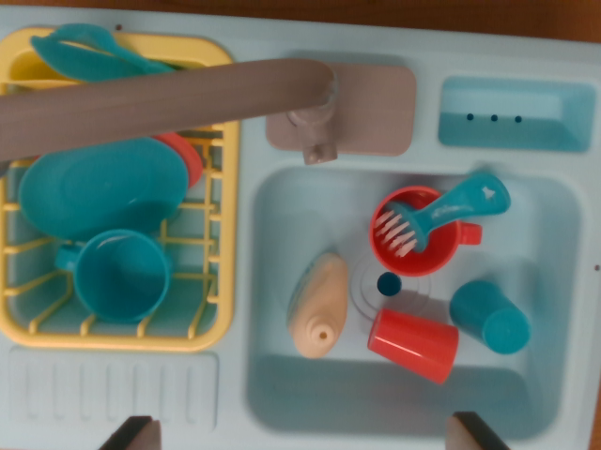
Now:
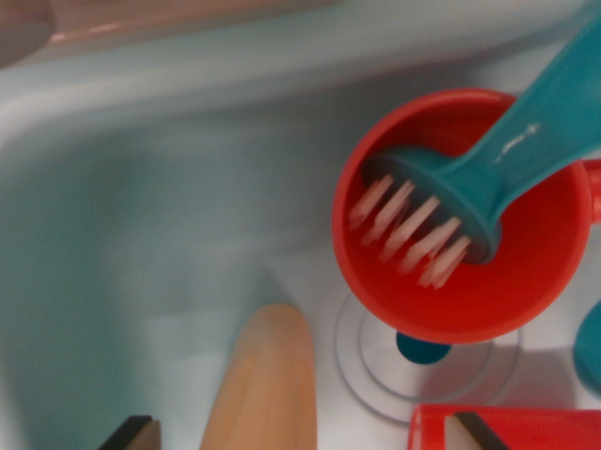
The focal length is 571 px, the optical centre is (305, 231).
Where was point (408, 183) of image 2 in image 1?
[400, 214]
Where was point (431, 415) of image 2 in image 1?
[386, 312]
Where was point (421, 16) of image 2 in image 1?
[416, 164]
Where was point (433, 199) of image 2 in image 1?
[407, 222]
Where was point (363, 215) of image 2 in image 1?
[380, 222]
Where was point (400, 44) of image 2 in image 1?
[408, 170]
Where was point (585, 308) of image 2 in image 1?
[458, 285]
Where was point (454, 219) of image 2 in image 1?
[413, 231]
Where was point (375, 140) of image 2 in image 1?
[392, 197]
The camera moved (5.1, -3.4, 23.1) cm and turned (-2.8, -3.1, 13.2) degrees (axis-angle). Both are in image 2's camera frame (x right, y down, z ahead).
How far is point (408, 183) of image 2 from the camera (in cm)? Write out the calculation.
Match in image 1: (400, 214)
Lens distortion: small
Without the rotation = (400, 214) rotated by (2.8, 3.1, -13.2) degrees = (422, 161)
Shift in y = 161 − 183 = -22 px
Pixels from centre = 161 − 231 = -70 px
Depth = (focal length × move down − pixels from centre × move ahead) ÷ shift = (571 × (-3.4) − (-70) × 23.1) ÷ (-22) = (-1941.4 − (-1617)) ÷ (-22) = -324.4 ÷ (-22) = 14.7 cm
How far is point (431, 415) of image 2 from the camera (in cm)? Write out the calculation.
Match in image 1: (386, 312)
Lens distortion: small
Without the rotation = (386, 312) rotated by (2.8, 3.1, -13.2) degrees = (430, 260)
Shift in y = 260 − 415 = -155 px
Pixels from centre = 260 − 231 = 29 px
Depth = (focal length × move down − pixels from centre × move ahead) ÷ shift = (571 × (-3.4) − 29 × 23.1) ÷ (-155) = (-1941.4 − 669.9) ÷ (-155) = -2611.3 ÷ (-155) = 16.8 cm
